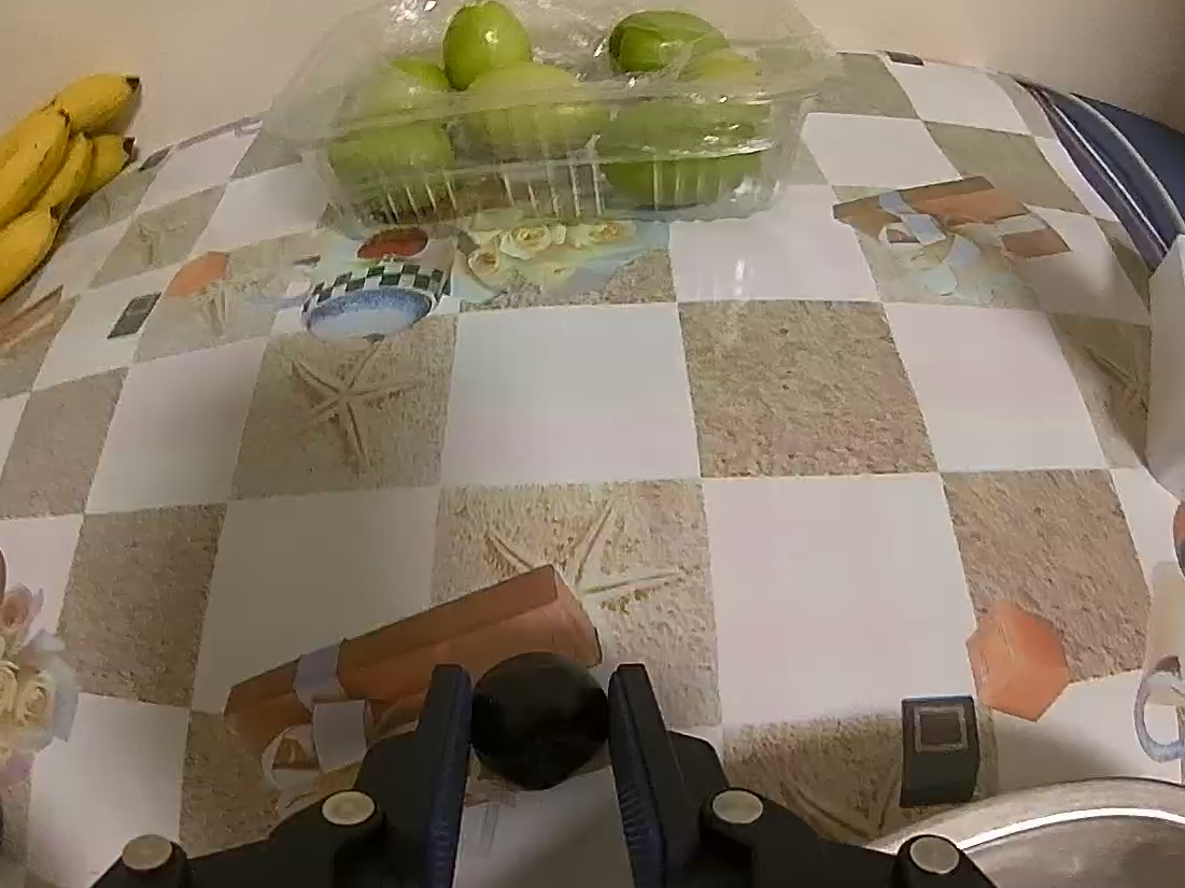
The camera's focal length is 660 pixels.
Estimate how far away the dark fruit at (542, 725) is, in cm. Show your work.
Actual span ≈ 2.5 cm
Edges: (491, 668), (579, 766)
Span in pixels = √((579 - 491)² + (766 - 668)²) = 132 px
Distance = focal length · actual span / span in pixels = 660 · 2.5 / 132 = 12.5 cm
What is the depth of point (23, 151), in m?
0.239
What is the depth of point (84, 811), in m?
0.144
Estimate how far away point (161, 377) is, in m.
0.210
